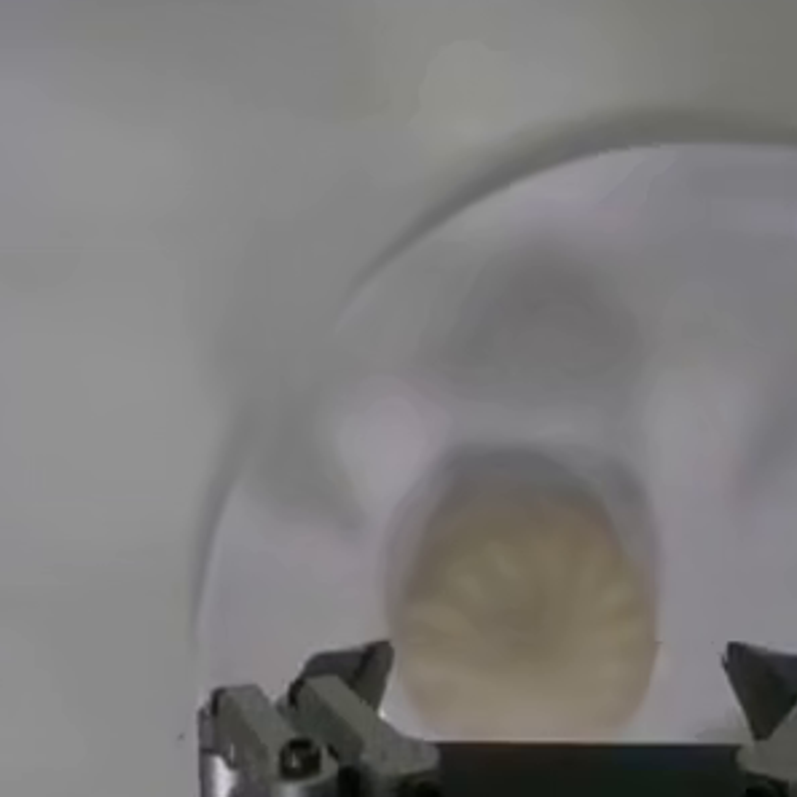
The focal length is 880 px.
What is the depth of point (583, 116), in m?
0.279
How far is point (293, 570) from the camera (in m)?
0.260
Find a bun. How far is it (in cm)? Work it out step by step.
Location: (524, 602)
Edges: (390, 605), (653, 605)
Size in the image = 653 - 390 = 263 px
True size ≈ 8.0 cm
Distance = focal length * true size / size in the image = 880 * 8.0 / 263 = 26.8 cm
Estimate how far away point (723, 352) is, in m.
0.268
